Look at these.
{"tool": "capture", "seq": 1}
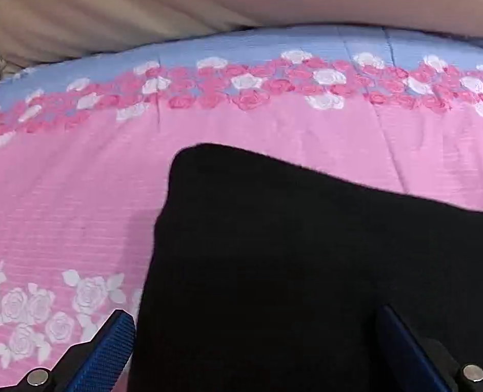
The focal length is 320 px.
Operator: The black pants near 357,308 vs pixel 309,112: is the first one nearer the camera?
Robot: yep
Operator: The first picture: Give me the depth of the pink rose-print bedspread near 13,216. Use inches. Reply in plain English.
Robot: The depth is 8.7 inches.
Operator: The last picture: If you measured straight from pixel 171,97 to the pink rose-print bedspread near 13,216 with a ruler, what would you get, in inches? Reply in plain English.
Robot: Approximately 7.7 inches.
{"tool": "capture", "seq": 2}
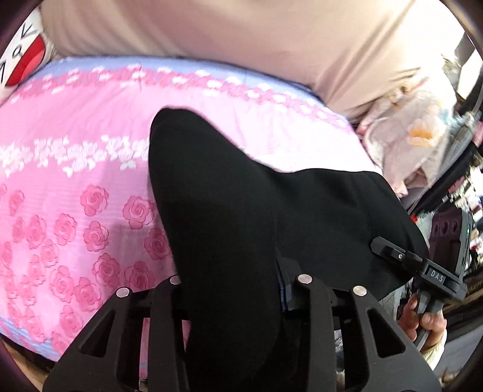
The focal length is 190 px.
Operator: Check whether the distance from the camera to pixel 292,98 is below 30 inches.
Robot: yep
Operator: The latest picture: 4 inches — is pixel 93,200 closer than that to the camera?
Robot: nope
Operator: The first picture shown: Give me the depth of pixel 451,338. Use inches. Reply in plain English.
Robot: Its depth is about 4.1 inches.
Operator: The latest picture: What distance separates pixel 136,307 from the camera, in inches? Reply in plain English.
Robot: Depth: 2.4 inches.
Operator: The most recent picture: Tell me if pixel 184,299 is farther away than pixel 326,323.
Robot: yep
